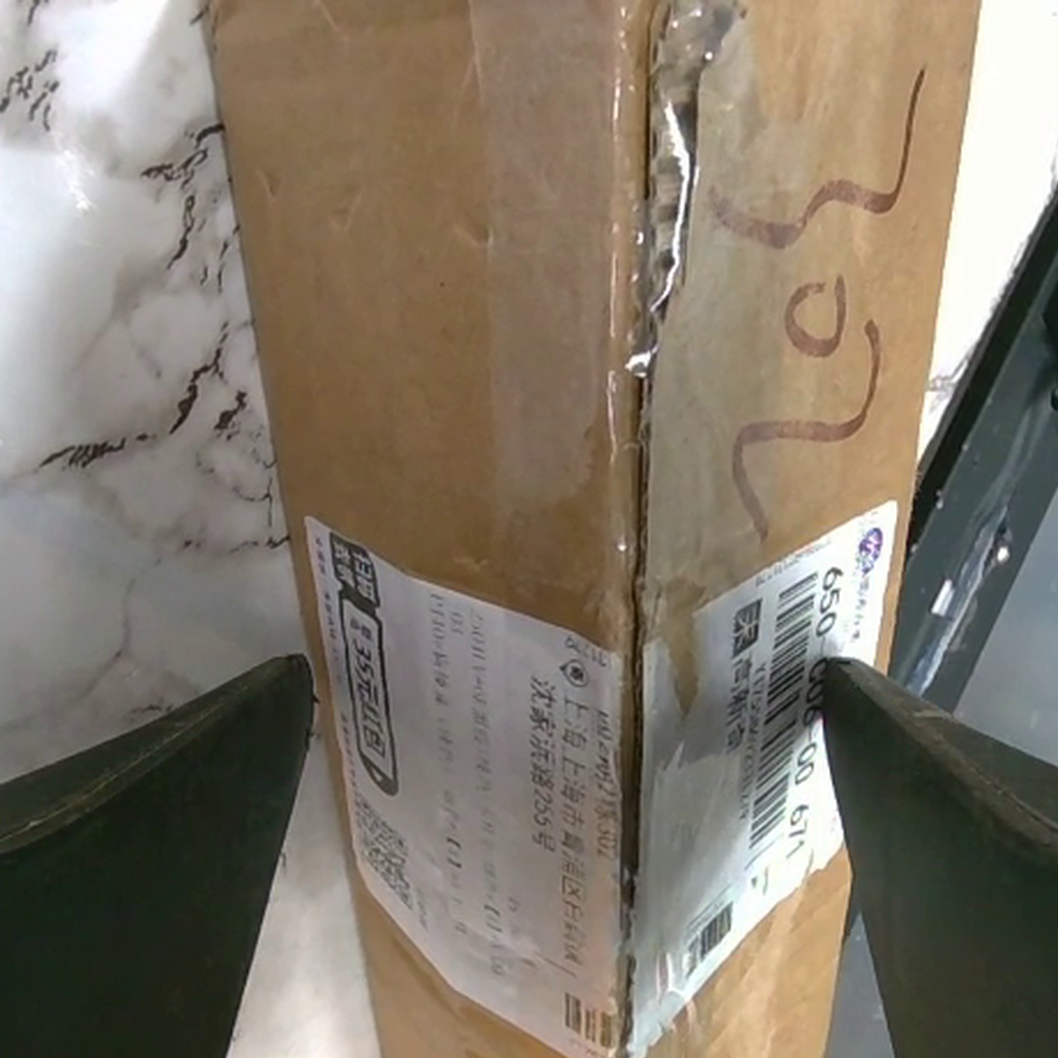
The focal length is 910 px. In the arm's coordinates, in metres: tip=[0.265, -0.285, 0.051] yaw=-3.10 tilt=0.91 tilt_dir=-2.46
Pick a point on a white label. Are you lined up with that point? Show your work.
White label: pixel (478, 713)
Going straight down, the gripper lands at: (559, 677)
Gap right in the image ≈ -0.025 m
Gap up in the image ≈ 0.008 m (measured parallel to the ground, though from here the point appears below the landing spot)
Image right, in the arm's axes = (cos(yaw), sin(yaw)) = (cos(-3.10), sin(-3.10)) = (-0.999, -0.042)
Image up, in the arm's axes = (-sin(yaw), cos(yaw)) = (0.042, -0.999)
Move = gap right × image right + gap up × image up = -0.025 × (-0.999, -0.042) + 0.008 × (0.042, -0.999) = (0.025, -0.007) m
Target = tip + move = (0.265, -0.285) + (0.025, -0.007) = (0.290, -0.292) m
Distance to move = √(0.025² + (-0.007)²) = 0.026 m
Lined up (within 0.02 m)? 0.026 ≥ 0.02, so no
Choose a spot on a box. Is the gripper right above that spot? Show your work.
Box: pixel (595, 259)
Going straight down, the gripper lands at: (559, 677)
Gap right in the image ≈ -0.025 m (measured parallel to the ground, though from here the point appears right of the landing spot)
Gap up in the image ≈ 0.068 m
Image right, in the arm's axes = (cos(yaw), sin(yaw)) = (cos(-3.10), sin(-3.10)) = (-0.999, -0.042)
Image up, in the arm's axes = (-sin(yaw), cos(yaw)) = (0.042, -0.999)
Move = gap right × image right + gap up × image up = -0.025 × (-0.999, -0.042) + 0.068 × (0.042, -0.999) = (0.028, -0.067) m
Target = tip + move = (0.265, -0.285) + (0.028, -0.067) = (0.293, -0.352) m
Distance to move = √(0.028² + (-0.067)²) = 0.073 m
Lined up (within 0.02 m)? 0.073 ≥ 0.02, so no
